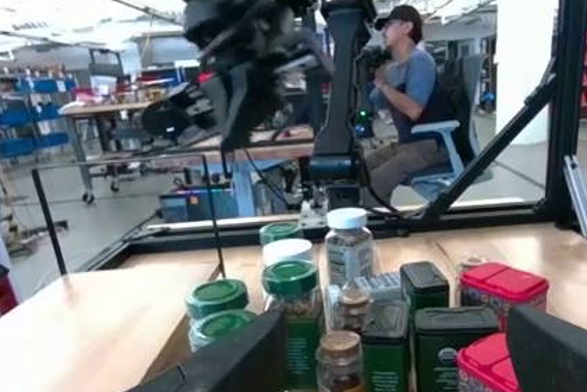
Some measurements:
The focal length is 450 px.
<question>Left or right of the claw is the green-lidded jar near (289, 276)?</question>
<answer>left</answer>
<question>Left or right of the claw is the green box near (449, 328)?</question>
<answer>right</answer>
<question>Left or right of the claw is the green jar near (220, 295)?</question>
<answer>left</answer>
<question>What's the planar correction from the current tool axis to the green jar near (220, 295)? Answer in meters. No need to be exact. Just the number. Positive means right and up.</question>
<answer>(-0.11, -0.09)</answer>
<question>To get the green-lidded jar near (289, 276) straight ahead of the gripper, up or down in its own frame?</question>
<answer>down</answer>
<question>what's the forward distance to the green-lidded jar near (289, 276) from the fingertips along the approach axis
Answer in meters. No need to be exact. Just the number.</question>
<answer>0.23</answer>
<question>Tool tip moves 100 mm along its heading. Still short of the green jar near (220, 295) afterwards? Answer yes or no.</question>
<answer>Yes</answer>
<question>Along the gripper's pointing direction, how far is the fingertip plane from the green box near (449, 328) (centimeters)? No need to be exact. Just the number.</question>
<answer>18</answer>
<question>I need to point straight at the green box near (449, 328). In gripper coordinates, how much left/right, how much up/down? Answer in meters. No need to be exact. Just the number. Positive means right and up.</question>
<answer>(0.05, -0.10)</answer>
